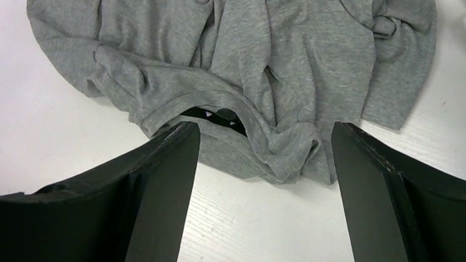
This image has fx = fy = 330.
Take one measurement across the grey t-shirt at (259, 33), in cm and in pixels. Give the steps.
Real size ≈ 50.0 cm
Opposite edges: (34, 33), (434, 33)
Apparent size = 434 − 34 = 400 px
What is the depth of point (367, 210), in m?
0.10
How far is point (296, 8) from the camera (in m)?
0.35
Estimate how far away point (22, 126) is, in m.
0.44
